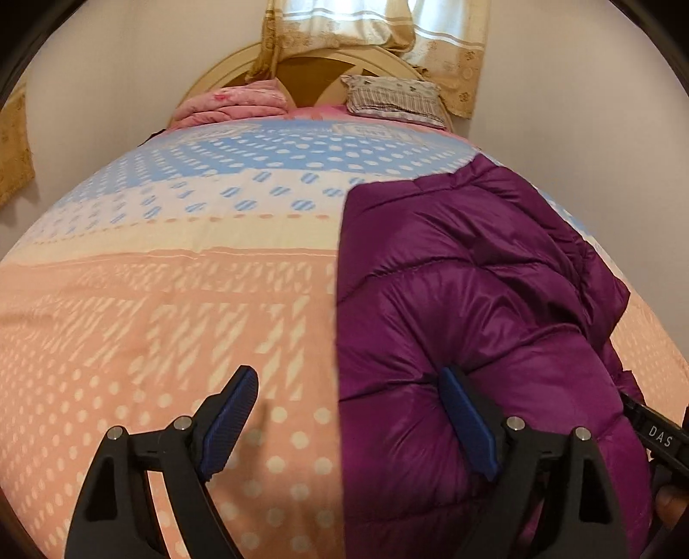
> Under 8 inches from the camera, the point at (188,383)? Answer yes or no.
yes
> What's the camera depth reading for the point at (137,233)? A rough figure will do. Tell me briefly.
The depth is 9 inches.
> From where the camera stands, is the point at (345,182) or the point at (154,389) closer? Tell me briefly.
That would be the point at (154,389).
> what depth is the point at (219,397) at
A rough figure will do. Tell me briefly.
Close to 3 inches.
